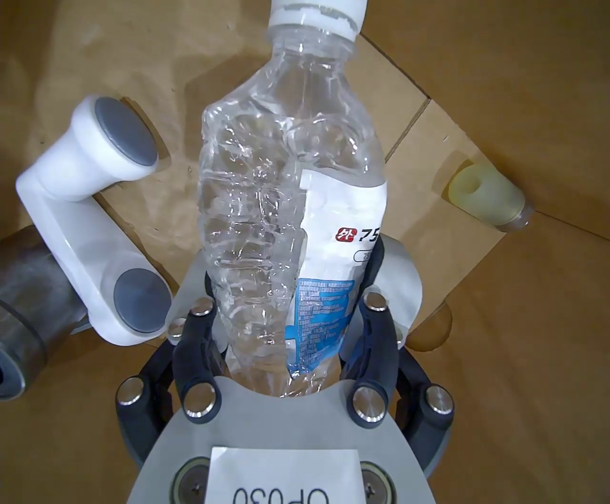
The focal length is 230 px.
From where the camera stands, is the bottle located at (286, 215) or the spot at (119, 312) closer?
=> bottle located at (286, 215)
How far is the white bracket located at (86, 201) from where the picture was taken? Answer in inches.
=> 4.0
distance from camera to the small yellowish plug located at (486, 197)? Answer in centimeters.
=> 11.7
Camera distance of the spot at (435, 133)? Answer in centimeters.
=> 11.5
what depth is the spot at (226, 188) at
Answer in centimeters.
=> 7.9
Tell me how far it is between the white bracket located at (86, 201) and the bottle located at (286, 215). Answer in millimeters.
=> 92
